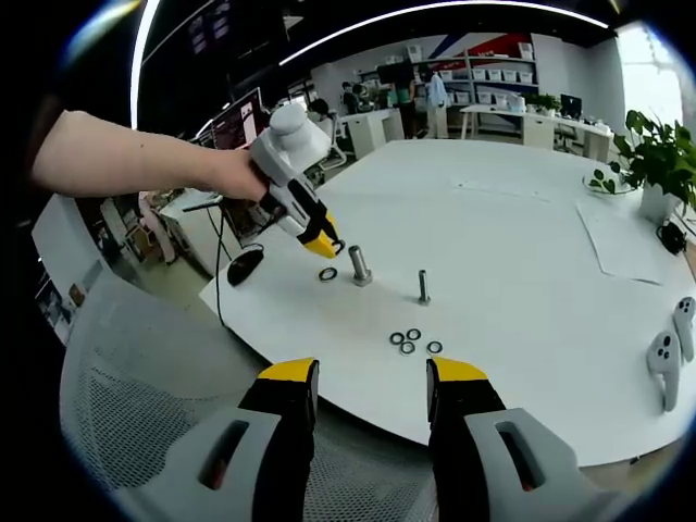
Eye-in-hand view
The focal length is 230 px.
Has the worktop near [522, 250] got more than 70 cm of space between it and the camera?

no

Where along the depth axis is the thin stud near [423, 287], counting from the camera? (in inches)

11.6 in

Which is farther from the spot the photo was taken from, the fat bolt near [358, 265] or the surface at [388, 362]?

the fat bolt near [358, 265]

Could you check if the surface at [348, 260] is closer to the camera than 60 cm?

yes

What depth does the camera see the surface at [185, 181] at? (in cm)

18.6 cm

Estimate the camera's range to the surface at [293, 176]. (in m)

0.222 m

